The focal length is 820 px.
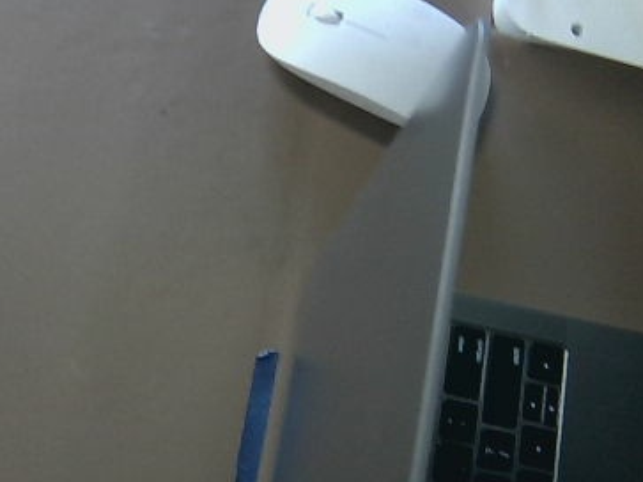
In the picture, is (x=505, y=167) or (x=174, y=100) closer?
(x=174, y=100)

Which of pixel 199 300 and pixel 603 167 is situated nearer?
pixel 199 300

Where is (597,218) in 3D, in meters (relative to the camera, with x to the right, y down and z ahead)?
(0.132, -0.010, 0.401)

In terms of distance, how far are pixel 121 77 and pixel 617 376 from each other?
0.26 m

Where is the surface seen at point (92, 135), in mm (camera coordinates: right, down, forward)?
(-98, -45, 353)

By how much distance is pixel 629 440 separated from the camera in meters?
0.37

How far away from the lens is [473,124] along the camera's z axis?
162 millimetres

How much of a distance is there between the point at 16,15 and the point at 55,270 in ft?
0.38

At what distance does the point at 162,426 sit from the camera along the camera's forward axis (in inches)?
12.91

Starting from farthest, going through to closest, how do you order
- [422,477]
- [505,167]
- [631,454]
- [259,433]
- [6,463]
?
1. [505,167]
2. [631,454]
3. [259,433]
4. [6,463]
5. [422,477]

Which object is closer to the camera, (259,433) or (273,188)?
(259,433)

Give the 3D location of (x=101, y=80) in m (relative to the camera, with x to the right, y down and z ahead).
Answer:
(-0.096, -0.070, 0.361)

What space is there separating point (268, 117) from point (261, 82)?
17 mm

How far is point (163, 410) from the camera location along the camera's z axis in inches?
12.99

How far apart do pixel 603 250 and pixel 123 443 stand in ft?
0.78

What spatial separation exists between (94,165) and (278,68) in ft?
0.32

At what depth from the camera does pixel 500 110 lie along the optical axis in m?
0.40

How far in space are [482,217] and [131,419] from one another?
18.2 cm

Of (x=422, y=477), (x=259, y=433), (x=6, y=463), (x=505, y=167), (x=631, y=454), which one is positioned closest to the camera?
(x=422, y=477)

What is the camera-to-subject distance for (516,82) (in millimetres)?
409

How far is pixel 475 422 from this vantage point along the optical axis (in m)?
0.35

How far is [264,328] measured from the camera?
0.35 m

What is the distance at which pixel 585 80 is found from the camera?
419 millimetres
